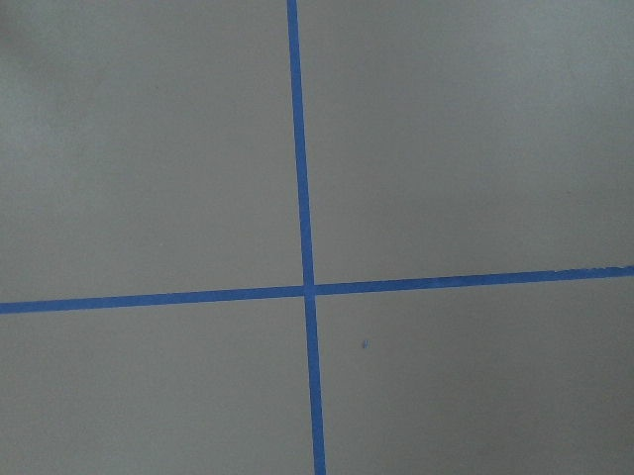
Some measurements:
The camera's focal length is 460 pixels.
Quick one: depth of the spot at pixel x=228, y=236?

Approximately 44.0 cm

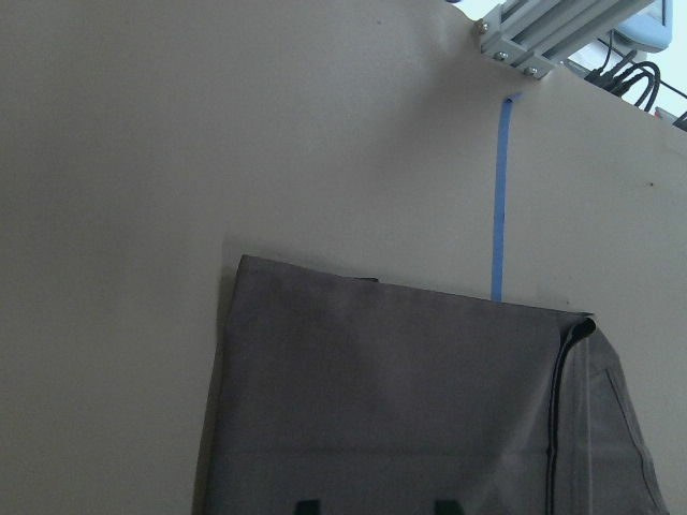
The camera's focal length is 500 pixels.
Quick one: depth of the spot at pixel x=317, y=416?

Approximately 28.8 cm

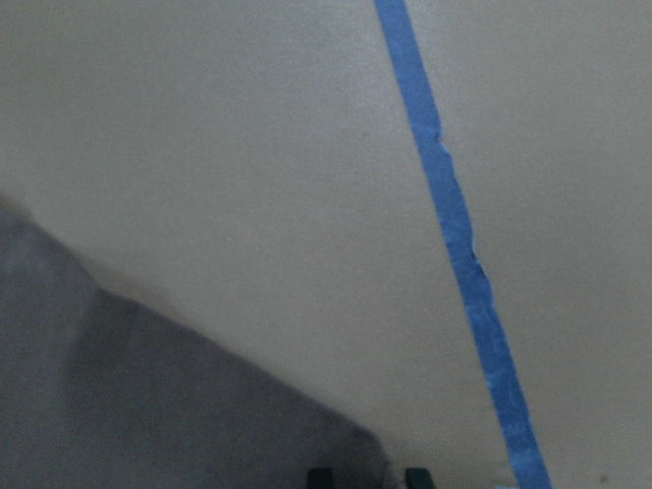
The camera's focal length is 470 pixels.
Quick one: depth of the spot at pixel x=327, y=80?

Approximately 16.6 cm

